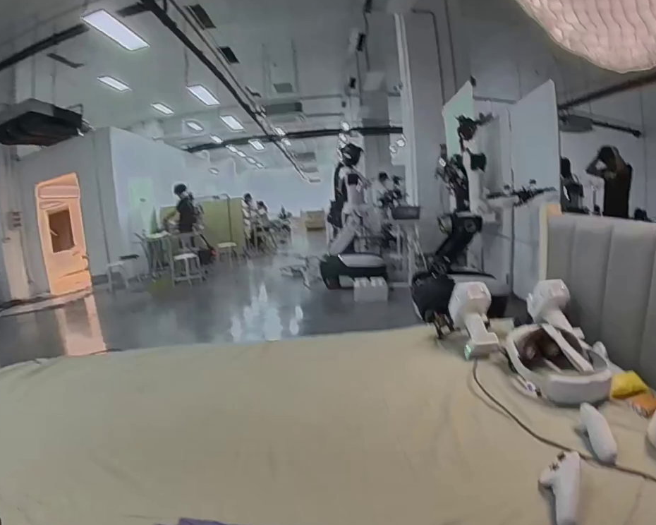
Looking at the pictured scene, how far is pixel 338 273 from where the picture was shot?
425.0 cm

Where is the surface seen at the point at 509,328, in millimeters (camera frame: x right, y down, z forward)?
(548, 176, 1122)

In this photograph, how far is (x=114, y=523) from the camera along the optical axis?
1.318 ft

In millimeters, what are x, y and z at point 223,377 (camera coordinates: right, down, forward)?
(-250, 268, 905)

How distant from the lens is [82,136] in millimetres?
6406

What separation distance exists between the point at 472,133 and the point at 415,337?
85.25 inches

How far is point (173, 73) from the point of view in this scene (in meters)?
6.88

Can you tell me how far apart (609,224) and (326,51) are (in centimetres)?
782.8

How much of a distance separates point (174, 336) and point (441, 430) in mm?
2927

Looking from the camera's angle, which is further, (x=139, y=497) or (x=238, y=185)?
(x=238, y=185)

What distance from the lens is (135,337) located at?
3213 millimetres

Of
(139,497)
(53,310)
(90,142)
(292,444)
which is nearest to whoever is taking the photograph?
(139,497)

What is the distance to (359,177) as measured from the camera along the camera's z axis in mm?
4246

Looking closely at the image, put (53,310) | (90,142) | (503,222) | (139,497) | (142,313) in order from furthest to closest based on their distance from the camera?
(90,142), (53,310), (142,313), (503,222), (139,497)

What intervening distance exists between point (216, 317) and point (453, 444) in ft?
10.90

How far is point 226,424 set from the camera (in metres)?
0.68

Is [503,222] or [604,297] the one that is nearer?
[604,297]

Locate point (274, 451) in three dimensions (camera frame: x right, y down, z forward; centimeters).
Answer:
(-8.7, 29.8, 58.1)

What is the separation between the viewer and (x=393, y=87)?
23.272ft

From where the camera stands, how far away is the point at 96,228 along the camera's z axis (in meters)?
6.53

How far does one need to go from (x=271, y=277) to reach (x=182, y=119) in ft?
13.78

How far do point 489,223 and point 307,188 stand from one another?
163.12 inches
